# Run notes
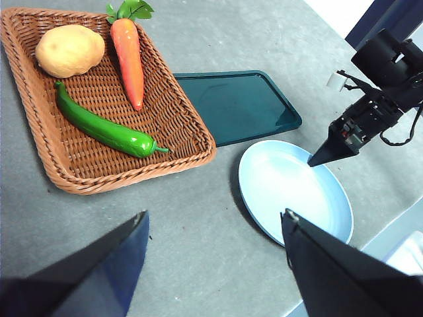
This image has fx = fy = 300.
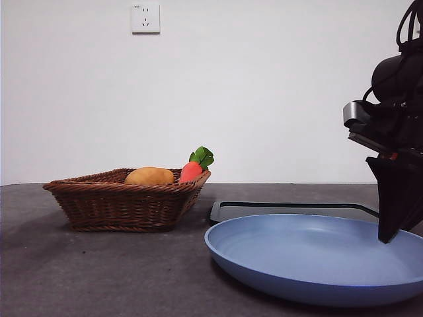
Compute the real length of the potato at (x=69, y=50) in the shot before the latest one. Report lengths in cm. In real life, the potato at (x=69, y=50) in the shot before the latest one is about 9.0 centimetres long.
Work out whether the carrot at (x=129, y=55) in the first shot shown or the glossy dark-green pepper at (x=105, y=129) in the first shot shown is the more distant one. Of the two, the carrot at (x=129, y=55) in the first shot shown and the glossy dark-green pepper at (x=105, y=129) in the first shot shown, the farther is the carrot.
